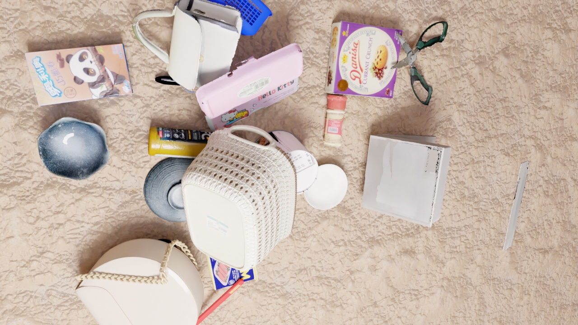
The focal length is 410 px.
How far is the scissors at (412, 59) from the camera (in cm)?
90.9
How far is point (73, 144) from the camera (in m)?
0.69
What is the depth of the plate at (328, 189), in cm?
91.3
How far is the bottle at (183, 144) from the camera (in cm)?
79.0
